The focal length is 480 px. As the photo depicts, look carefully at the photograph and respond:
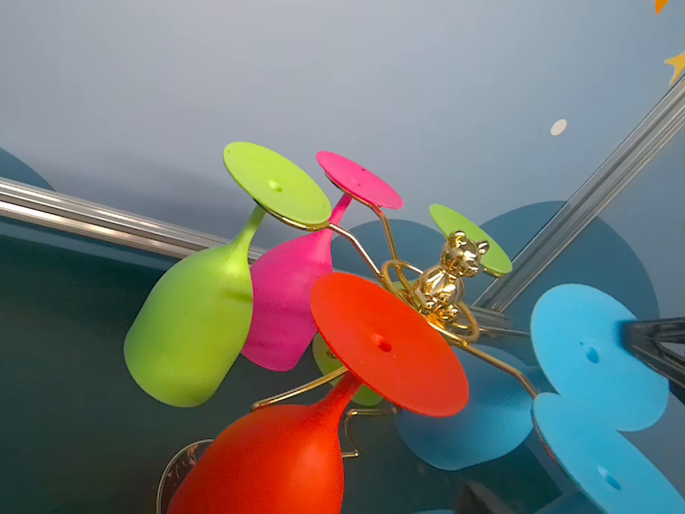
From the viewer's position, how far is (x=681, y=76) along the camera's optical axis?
34.47 inches

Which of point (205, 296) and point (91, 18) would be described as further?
point (91, 18)

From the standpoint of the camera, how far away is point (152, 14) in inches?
18.25

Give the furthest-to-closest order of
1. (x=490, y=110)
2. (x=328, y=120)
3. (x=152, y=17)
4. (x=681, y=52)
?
(x=681, y=52) > (x=490, y=110) > (x=328, y=120) > (x=152, y=17)

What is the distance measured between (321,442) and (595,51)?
716mm

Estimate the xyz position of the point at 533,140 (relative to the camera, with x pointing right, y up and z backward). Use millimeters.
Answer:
(273, 167, -830)

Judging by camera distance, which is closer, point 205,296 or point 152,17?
point 205,296

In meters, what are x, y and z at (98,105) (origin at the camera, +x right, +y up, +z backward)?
(-0.279, 0.162, -0.494)

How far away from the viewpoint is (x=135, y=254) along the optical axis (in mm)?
603

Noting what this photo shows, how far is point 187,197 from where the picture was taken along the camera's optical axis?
622mm

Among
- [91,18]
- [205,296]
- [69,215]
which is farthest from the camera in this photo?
[69,215]

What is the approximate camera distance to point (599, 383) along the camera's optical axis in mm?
300

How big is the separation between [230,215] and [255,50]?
222mm

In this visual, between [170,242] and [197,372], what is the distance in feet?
1.022

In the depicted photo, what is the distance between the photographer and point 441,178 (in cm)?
80.2

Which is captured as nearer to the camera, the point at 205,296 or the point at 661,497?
the point at 661,497

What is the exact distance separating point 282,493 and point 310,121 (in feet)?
1.585

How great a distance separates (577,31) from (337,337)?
26.94 inches

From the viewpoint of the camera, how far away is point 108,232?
54.1 cm

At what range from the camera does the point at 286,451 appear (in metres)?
0.236

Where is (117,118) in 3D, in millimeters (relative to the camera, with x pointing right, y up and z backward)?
(-263, 152, -512)

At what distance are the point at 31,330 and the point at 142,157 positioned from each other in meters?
0.236

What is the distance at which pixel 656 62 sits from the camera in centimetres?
83.2
